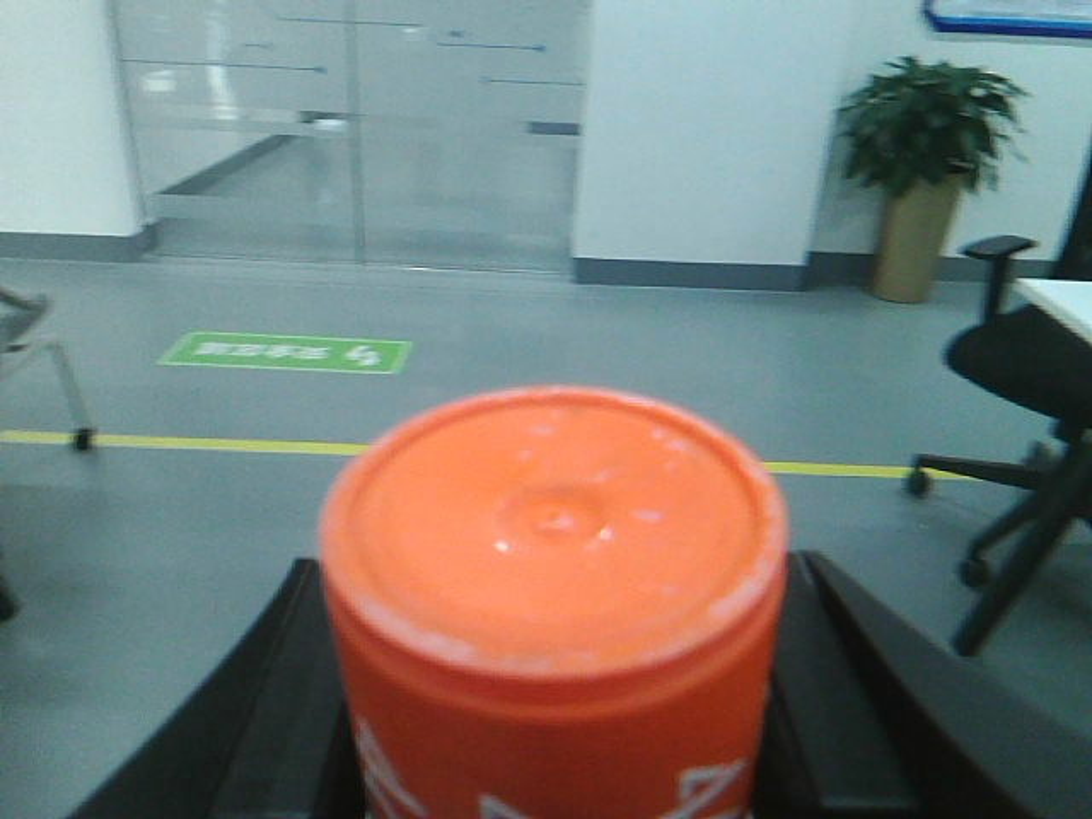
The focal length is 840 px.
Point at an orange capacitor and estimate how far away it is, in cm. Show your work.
Pixel: (555, 558)
Edge pixels: (328, 603), (780, 603)
Size in pixels = 780 − 328 = 452 px
Real size ≈ 4.4 cm
Distance = focal length × real size / size in pixels = 840 × 4.4 / 452 = 8.2 cm
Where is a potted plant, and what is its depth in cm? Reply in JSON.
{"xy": [927, 128], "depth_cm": 317.2}
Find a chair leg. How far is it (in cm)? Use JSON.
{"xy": [1067, 493], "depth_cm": 149.0}
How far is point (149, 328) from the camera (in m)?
2.941
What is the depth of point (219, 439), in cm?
224.6
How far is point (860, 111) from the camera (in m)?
3.309
